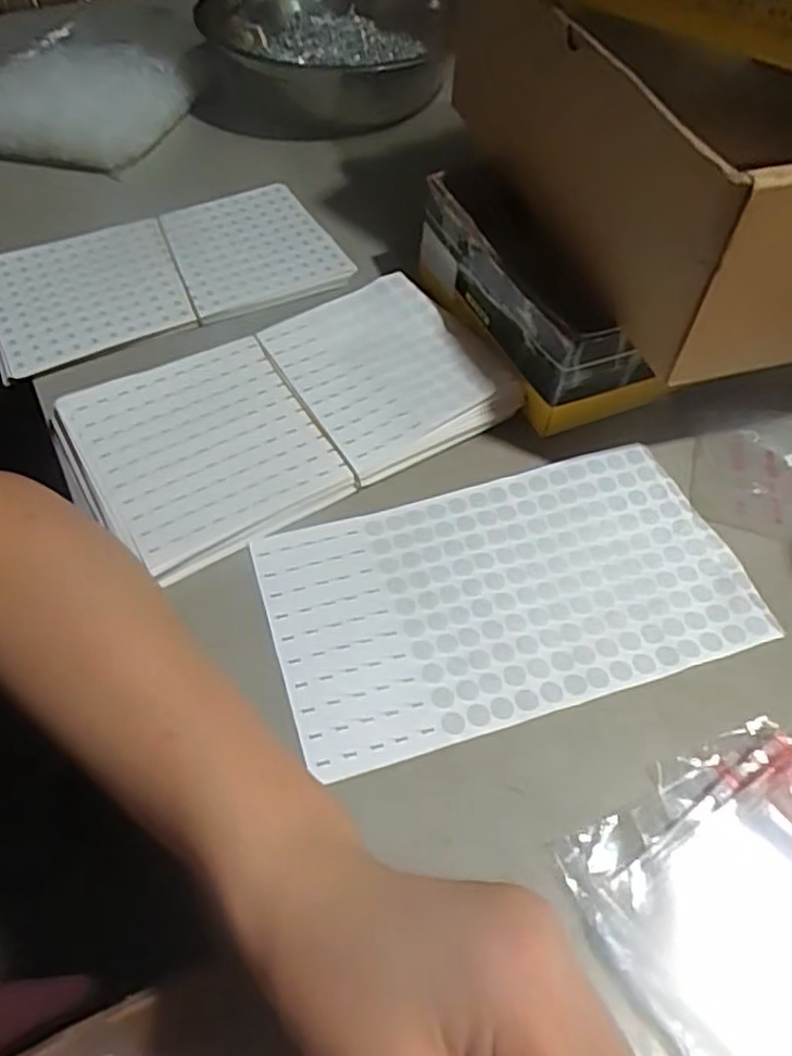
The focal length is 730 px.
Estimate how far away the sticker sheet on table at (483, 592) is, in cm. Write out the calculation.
Edge pixels: (282, 676), (722, 538)
Real size ≈ 22.7 cm
Size in pixels = √((722 - 282)² + (676 - 538)²) = 461 px
Distance from the camera = focal length × real size / size in pixels = 730 × 22.7 / 461 = 35.9 cm
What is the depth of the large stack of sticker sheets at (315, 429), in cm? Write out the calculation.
Edge pixels: (82, 507), (456, 325)
Real size ≈ 23.6 cm
Size in pixels = √((456 - 82)² + (507 - 325)²) = 416 px
Distance from the camera = focal length × real size / size in pixels = 730 × 23.6 / 416 = 41.4 cm
